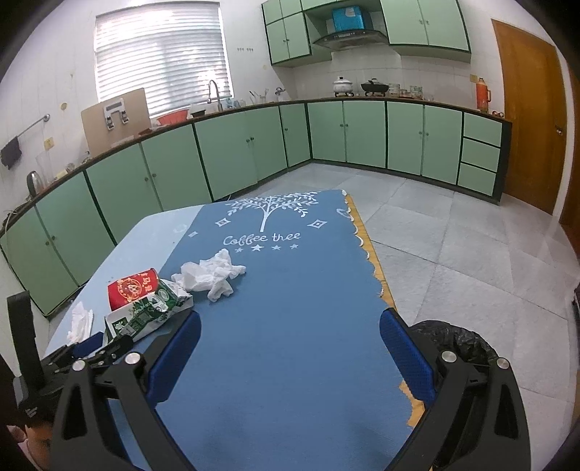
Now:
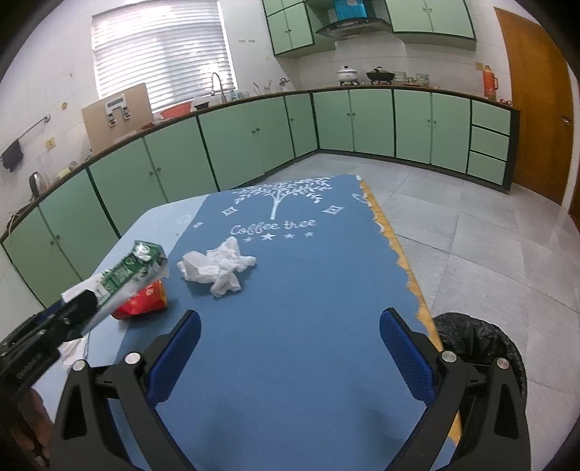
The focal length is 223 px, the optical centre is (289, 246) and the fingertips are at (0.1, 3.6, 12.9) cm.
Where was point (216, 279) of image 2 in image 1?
[212, 286]
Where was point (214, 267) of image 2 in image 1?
[209, 276]
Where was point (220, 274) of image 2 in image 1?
[215, 280]
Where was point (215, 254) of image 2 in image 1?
[208, 264]
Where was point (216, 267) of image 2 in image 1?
[211, 275]
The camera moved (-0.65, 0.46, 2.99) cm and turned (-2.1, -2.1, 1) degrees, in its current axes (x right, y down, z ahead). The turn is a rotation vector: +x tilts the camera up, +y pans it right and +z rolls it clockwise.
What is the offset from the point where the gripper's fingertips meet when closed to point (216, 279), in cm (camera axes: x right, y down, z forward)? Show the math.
Match in image 1: (212, 286)
Lens distortion: small
With the camera's turn undone = (212, 286) rotated by (2.1, 2.1, -1) degrees = (222, 278)
Disparity in x = 222 - 216 = 6 px, too small to triangulate
Depth ≈ 23.1 cm
Right of the camera ≈ -7.9 cm
Down from the camera ≈ 3.6 cm
Offset = (right, down, depth) - fingertips = (-7.9, 3.6, 23.1) - (0.1, 3.6, 12.9) = (-8.0, 0.0, 10.2) cm
If I closed now, would that point be between the fingertips? no
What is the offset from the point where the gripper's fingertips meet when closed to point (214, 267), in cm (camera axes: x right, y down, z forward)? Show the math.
Match in image 1: (209, 276)
Lens distortion: small
With the camera's turn undone = (209, 276) rotated by (2.1, 2.1, -1) degrees = (219, 269)
Disparity in x = 219 - 214 = 5 px, too small to triangulate
Depth ≈ 23.7 cm
Right of the camera ≈ -8.4 cm
Down from the camera ≈ 2.3 cm
Offset = (right, down, depth) - fingertips = (-8.4, 2.3, 23.7) - (0.1, 3.6, 12.9) = (-8.5, -1.3, 10.8) cm
If I closed now, would that point be between the fingertips? no
